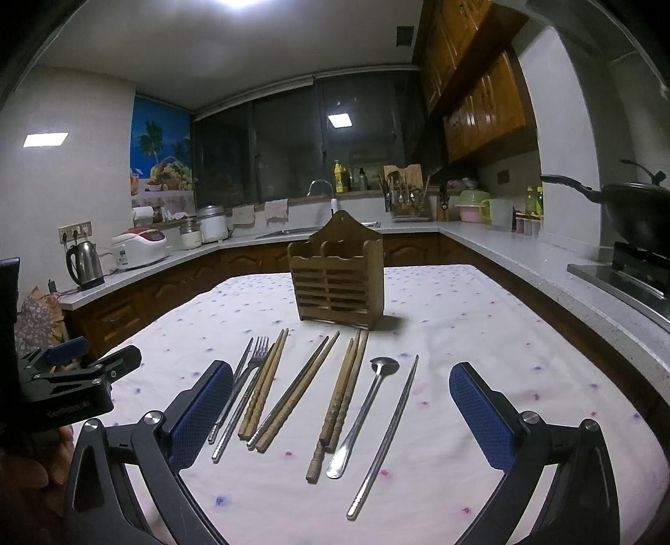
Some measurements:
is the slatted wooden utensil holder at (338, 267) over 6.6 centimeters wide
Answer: yes
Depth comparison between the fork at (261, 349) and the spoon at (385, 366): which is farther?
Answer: the fork
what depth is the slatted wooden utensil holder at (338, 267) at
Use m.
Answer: 0.388 meters
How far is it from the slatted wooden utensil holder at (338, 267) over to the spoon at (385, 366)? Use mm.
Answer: 163 millimeters
